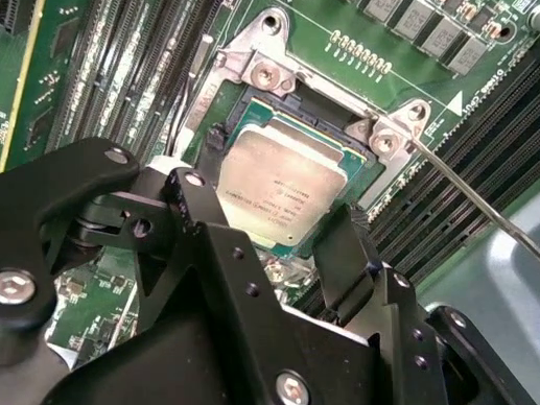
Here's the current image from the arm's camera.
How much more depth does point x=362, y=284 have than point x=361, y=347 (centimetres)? 3.3 centimeters
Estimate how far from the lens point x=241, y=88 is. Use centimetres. 13.3 centimeters
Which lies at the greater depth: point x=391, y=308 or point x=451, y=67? point x=451, y=67
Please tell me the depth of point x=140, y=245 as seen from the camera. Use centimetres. 10.2 centimeters
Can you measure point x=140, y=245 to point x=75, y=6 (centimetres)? 6.6 centimeters
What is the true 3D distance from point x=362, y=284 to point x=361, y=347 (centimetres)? 3.4 centimeters
